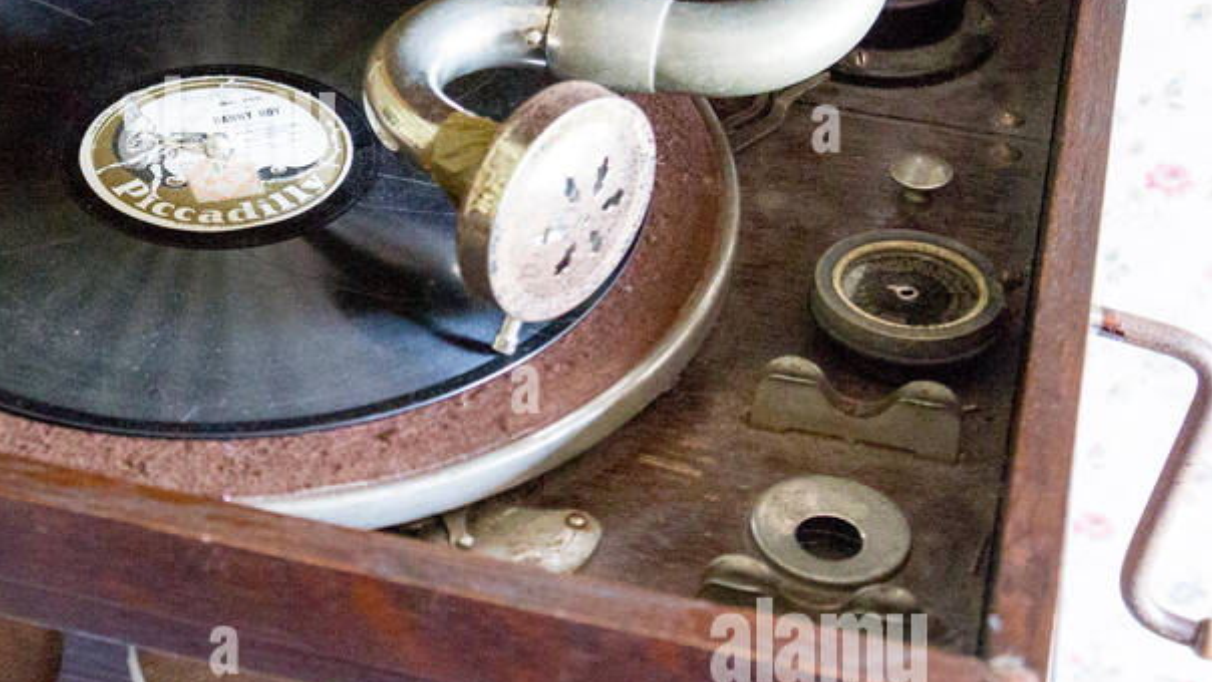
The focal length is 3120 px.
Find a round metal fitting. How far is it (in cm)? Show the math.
Position in the image: (905, 297)
Endpoints: (817, 283), (1002, 309)
Size in pixels = √((1002 - 817)² + (309 - 283)²) = 187 px
Real size ≈ 5.5 cm
Distance from the camera = focal length × real size / size in pixels = 3120 × 5.5 / 187 = 91.8 cm
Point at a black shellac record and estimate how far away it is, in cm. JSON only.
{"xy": [149, 195], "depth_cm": 94.7}
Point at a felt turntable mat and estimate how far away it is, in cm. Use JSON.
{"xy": [185, 460], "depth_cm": 84.8}
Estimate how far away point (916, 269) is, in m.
0.93
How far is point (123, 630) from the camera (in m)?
0.80
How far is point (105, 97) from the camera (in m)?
0.99
